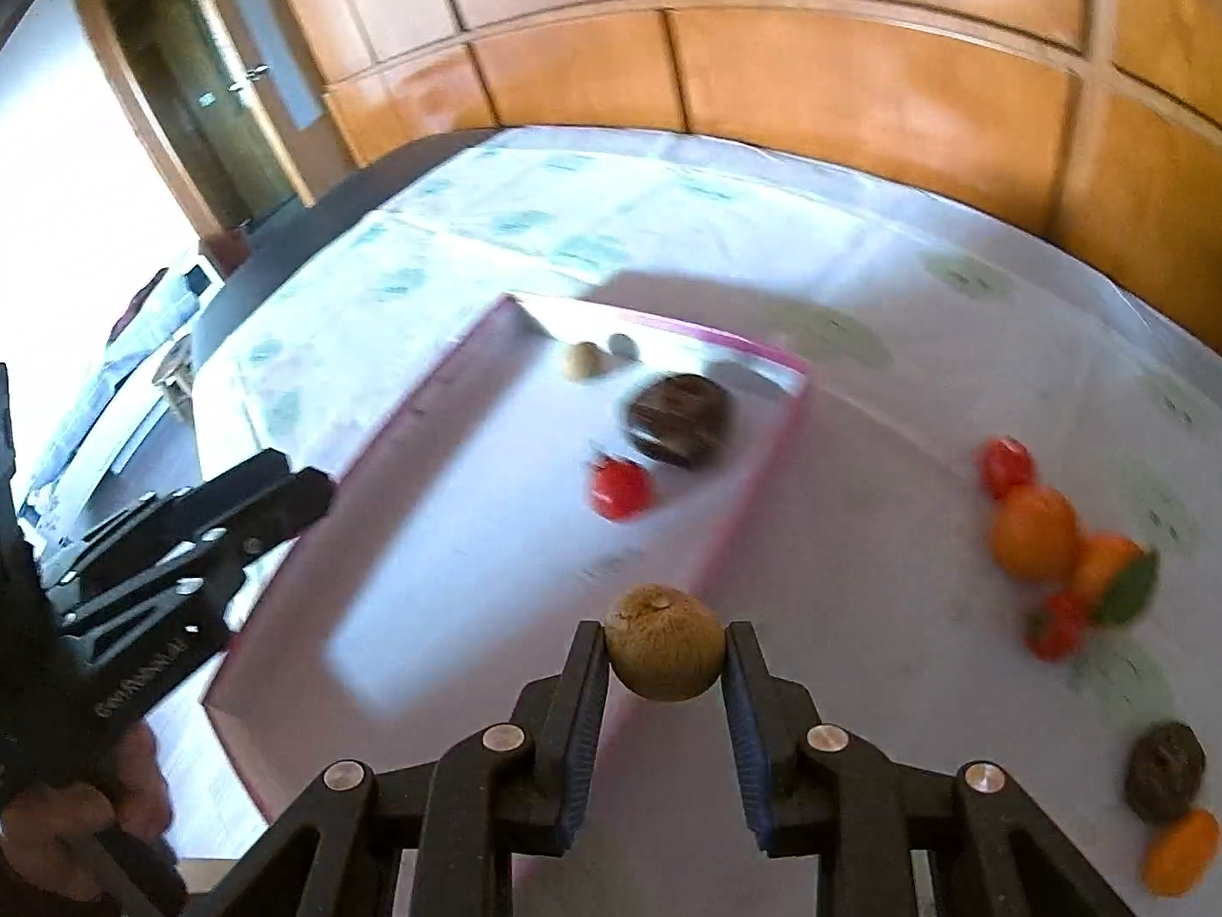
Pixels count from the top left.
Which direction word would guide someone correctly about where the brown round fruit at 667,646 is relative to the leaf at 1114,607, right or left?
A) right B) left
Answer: B)
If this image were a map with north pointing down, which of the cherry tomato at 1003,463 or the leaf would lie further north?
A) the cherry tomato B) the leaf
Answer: B)
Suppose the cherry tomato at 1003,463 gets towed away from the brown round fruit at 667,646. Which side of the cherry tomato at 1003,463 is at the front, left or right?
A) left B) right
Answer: B)
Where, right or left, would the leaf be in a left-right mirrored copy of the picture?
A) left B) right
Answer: A)
